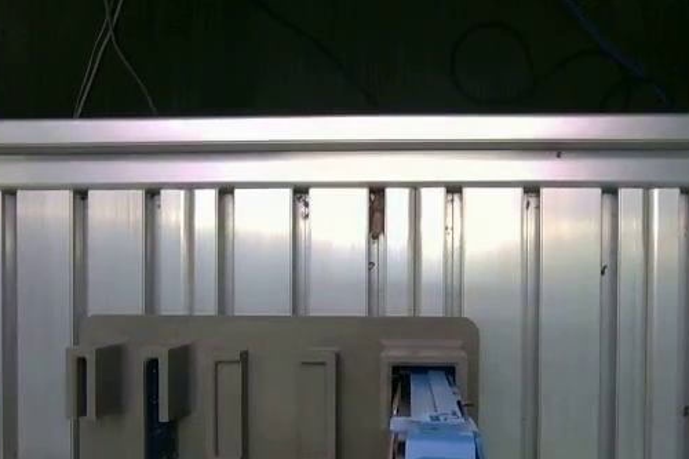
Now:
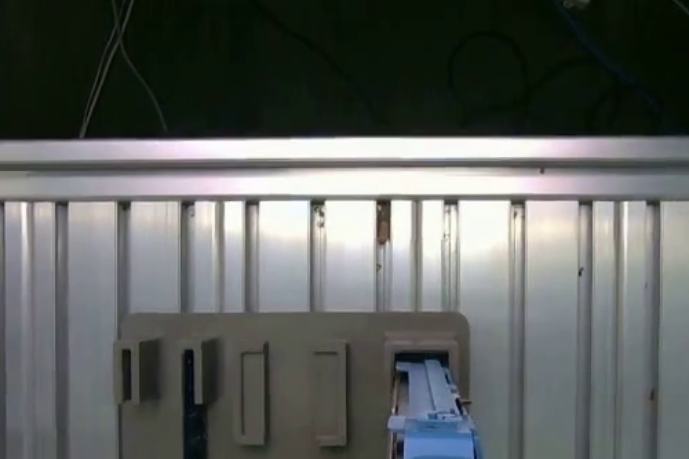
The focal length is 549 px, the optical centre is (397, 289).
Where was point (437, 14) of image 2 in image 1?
[438, 5]
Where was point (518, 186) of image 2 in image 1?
[532, 172]
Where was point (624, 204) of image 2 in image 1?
[654, 192]
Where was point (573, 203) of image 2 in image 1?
[595, 191]
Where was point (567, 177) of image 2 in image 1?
[587, 161]
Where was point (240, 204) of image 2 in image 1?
[213, 193]
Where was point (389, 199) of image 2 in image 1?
[383, 186]
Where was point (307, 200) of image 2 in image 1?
[289, 188]
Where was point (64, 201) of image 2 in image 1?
[12, 190]
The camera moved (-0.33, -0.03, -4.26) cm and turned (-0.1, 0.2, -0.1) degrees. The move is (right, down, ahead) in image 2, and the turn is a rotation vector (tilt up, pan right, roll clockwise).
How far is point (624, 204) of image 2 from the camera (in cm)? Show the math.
Same point in image 1: (654, 192)
Lens distortion: small
Corrected for the turn = (654, 192) rotated by (0.1, -0.2, 0.1) degrees = (652, 192)
Parallax in x = 652 − 624 = 28 px
Pixels from centre = 652 − 397 = 255 px
Depth = (focal length × move right − pixels from centre × move ahead) / parallax = (549 × (-0.33) − 255 × (-4.26)) / 28 = (-181.17 − (-1086.3)) / 28 = 905.13 / 28 = 32.3 cm
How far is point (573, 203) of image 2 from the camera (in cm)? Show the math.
Same point in image 1: (595, 191)
Lens distortion: small
Corrected for the turn = (595, 191) rotated by (0.1, -0.2, 0.1) degrees = (593, 190)
Parallax in x = 593 − 573 = 20 px
Pixels from centre = 593 − 397 = 196 px
Depth = (focal length × move right − pixels from centre × move ahead) / parallax = (549 × (-0.33) − 196 × (-4.26)) / 20 = (-181.17 − (-834.96)) / 20 = 653.79 / 20 = 32.7 cm
